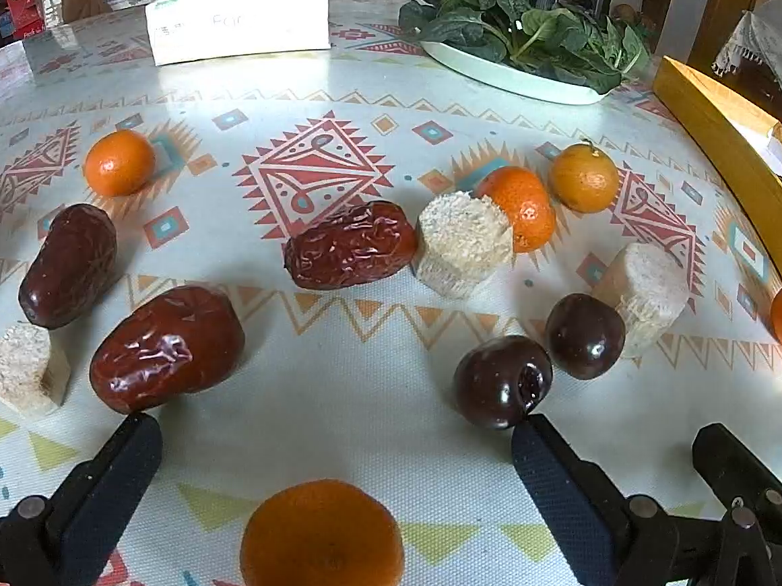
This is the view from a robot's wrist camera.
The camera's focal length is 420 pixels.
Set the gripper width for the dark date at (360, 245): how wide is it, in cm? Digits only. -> 2.3
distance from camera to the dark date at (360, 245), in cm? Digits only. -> 12.4
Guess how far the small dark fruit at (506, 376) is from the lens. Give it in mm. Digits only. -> 96
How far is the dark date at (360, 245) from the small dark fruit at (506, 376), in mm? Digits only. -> 57
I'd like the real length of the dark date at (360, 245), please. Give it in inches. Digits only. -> 1.6
